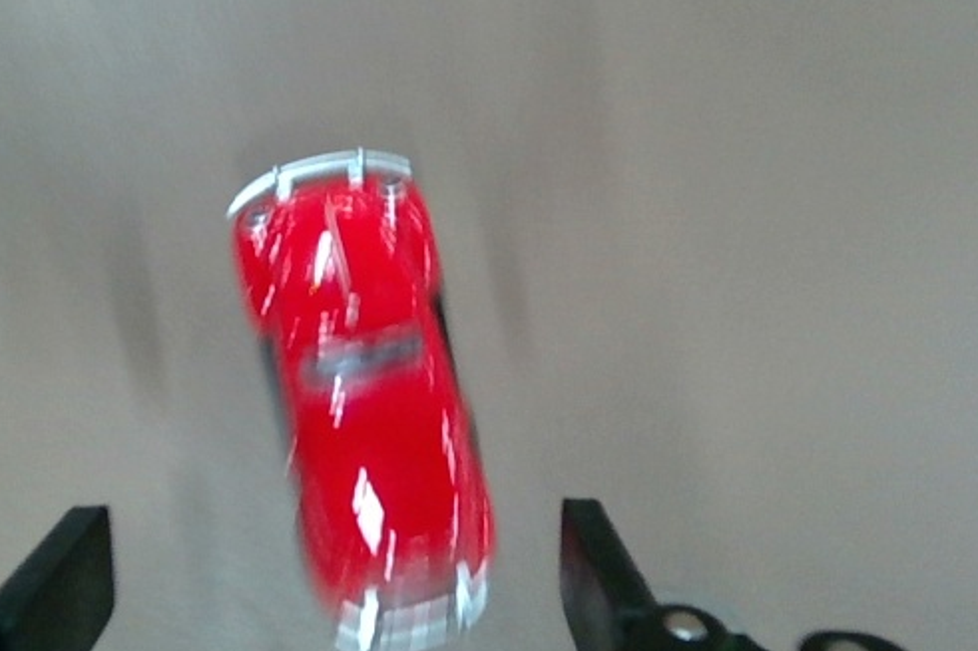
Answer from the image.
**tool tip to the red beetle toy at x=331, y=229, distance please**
around 2.4 inches

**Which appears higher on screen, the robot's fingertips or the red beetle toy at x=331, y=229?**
the red beetle toy at x=331, y=229

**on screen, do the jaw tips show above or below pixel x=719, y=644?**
above

